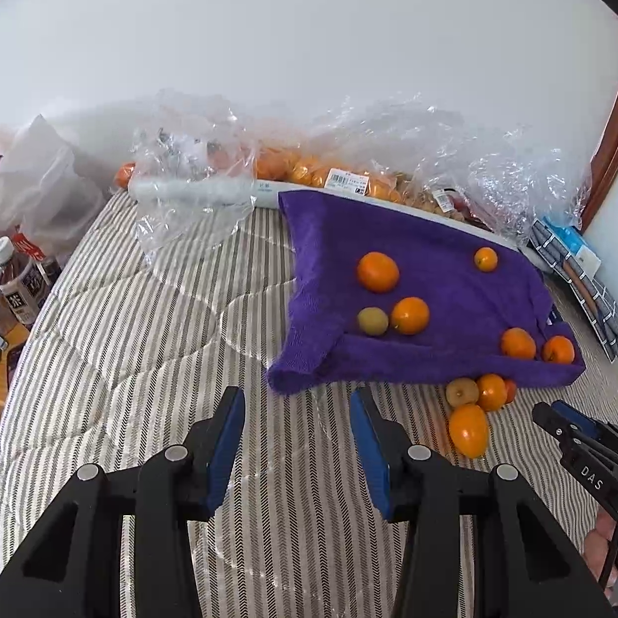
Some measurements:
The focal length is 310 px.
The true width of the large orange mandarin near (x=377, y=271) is 4 centimeters.
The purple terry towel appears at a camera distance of 30 centimeters.
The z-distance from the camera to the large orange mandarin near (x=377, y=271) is 27 centimeters.
